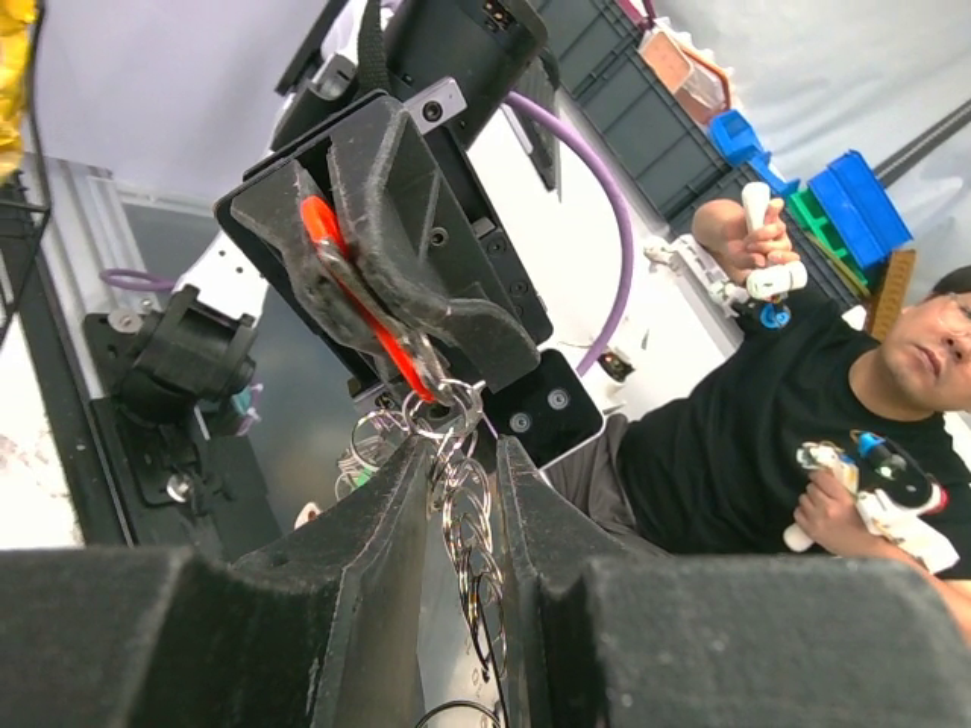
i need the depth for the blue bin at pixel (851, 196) 183.9 centimeters
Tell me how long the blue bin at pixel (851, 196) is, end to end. 33.6 centimeters
